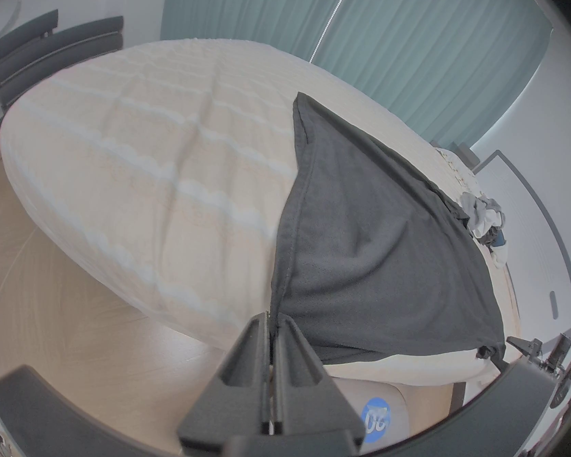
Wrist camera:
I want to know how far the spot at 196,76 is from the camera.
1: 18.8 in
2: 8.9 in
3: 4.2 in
2
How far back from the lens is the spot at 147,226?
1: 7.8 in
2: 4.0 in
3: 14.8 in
2
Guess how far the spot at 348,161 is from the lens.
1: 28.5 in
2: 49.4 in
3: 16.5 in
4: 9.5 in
4
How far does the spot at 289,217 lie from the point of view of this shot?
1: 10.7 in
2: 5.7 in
2
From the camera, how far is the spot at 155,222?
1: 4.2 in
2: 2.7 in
1
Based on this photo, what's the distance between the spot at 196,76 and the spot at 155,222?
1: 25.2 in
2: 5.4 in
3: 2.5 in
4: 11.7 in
4
